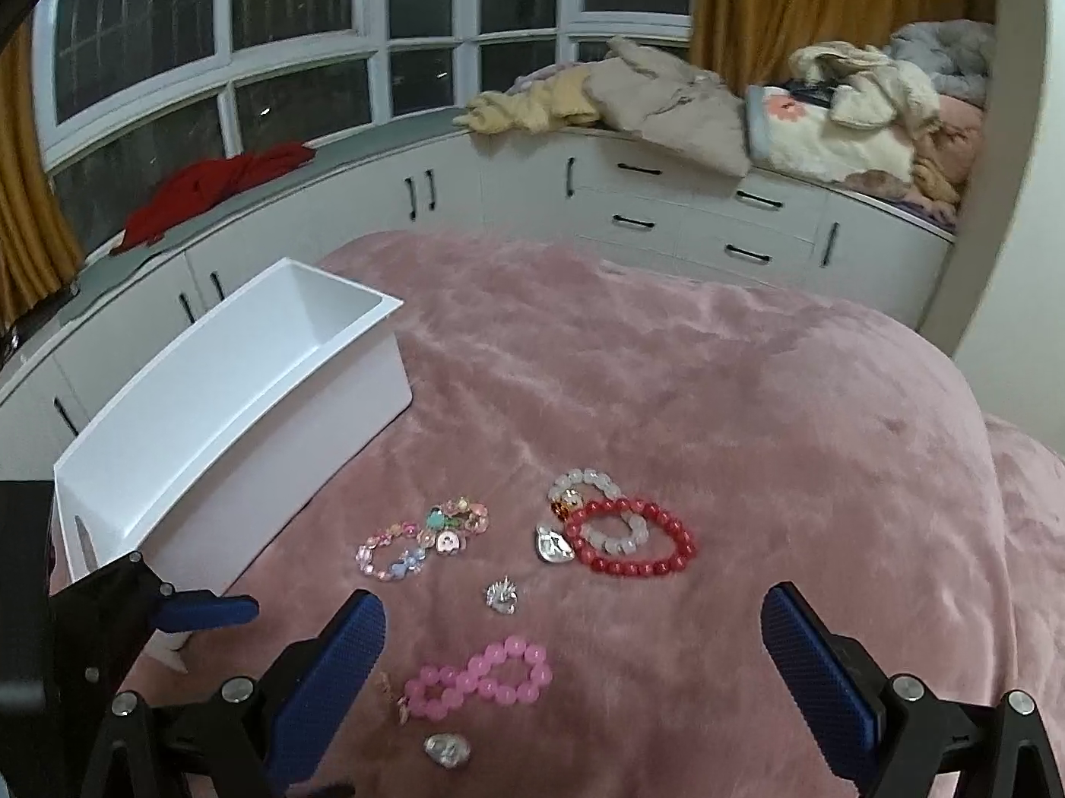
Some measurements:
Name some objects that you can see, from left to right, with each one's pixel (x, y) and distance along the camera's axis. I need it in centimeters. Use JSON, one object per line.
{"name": "white plastic box", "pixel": [201, 460], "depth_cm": 19.8}
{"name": "pink bead bracelet", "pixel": [435, 691], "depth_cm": 22.1}
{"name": "colorful bead bracelet", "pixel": [446, 529], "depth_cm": 28.3}
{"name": "silver charm", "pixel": [447, 543], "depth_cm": 27.9}
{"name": "silver charm", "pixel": [450, 751], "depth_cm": 19.8}
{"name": "silver charm", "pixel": [501, 596], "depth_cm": 25.7}
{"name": "silver charm", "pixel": [552, 546], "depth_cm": 28.0}
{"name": "yellow cloth", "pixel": [559, 100], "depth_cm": 104.6}
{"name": "white bead bracelet", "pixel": [564, 497], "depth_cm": 30.3}
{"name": "beige blanket", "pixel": [652, 95], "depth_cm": 94.5}
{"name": "red bead bracelet", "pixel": [686, 548], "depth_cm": 26.6}

